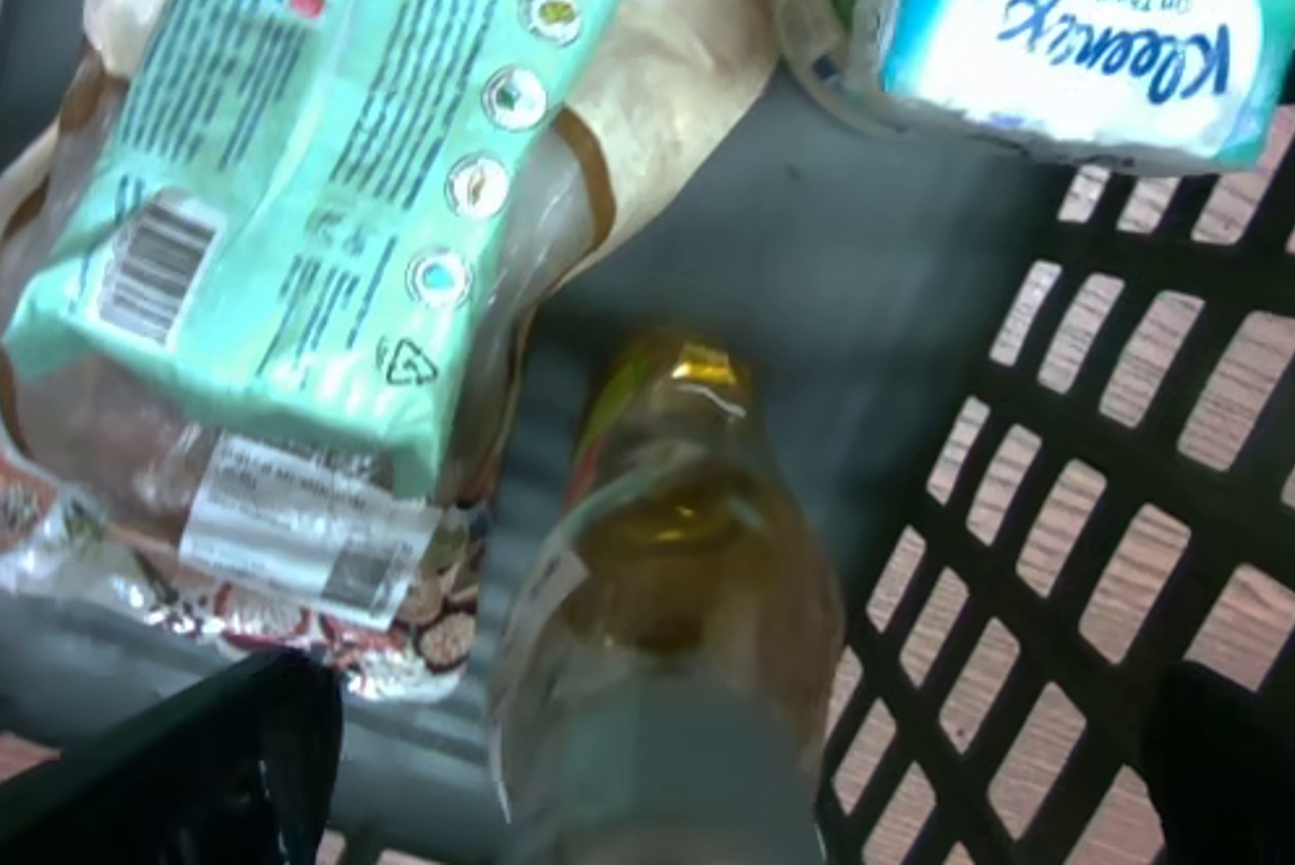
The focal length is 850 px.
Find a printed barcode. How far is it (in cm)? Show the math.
Pixel: (155, 265)
Edge pixels: (126, 327), (181, 200)
Size in the image = sqrt((181 - 126)^2 + (327 - 200)^2) = 138 px
Real size: about 2.6 cm
Distance = focal length * real size / size in the image = 850 * 2.6 / 138 = 16.0 cm
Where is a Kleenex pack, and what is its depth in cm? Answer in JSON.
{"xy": [1082, 16], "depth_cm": 10.2}
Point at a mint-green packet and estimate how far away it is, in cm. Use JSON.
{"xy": [338, 134], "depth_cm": 16.0}
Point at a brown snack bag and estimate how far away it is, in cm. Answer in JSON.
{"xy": [285, 552], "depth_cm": 19.3}
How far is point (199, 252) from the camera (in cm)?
15.6
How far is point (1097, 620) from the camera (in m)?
0.149
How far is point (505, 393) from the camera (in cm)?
20.2
